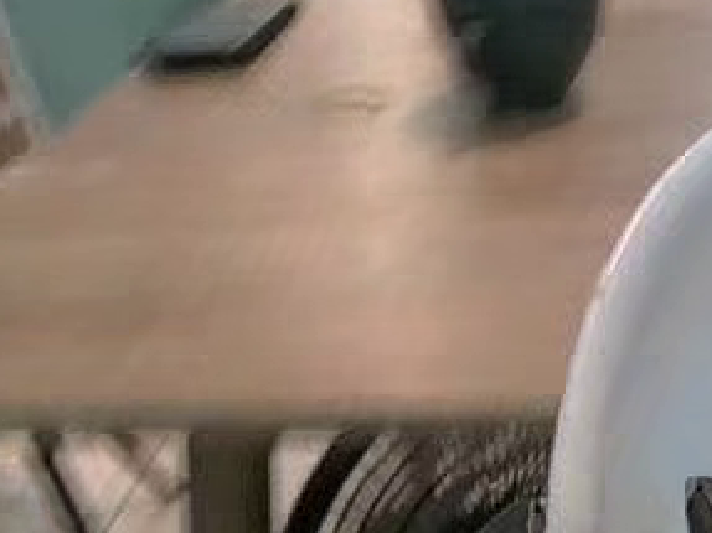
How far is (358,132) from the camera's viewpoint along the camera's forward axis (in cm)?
56.6

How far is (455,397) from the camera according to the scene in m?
0.324

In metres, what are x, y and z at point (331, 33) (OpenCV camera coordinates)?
(-0.015, -0.166, 0.773)

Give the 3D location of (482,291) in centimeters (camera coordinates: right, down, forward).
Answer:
(4.8, 1.0, 38.5)

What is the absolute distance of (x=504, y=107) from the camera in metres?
0.552

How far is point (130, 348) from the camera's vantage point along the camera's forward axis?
39.7 centimetres

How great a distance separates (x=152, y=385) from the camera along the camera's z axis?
0.368 metres

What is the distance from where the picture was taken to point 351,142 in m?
0.556

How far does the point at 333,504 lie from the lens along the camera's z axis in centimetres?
62.8

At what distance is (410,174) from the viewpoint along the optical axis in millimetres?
499

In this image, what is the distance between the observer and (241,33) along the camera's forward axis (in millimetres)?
753
